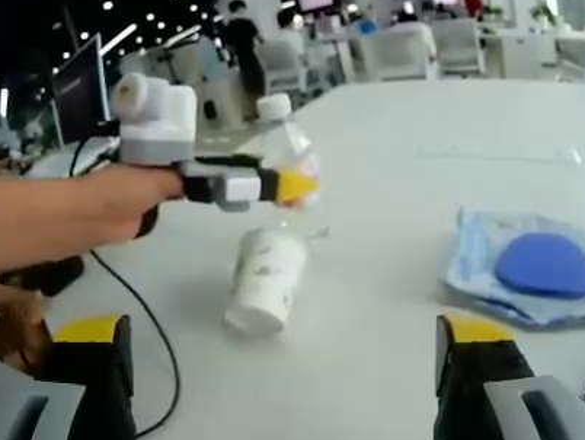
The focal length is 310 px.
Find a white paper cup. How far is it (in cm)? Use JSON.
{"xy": [271, 257], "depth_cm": 26.9}
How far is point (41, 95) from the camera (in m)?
3.29
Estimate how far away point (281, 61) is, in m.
2.88
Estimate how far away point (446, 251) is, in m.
0.29
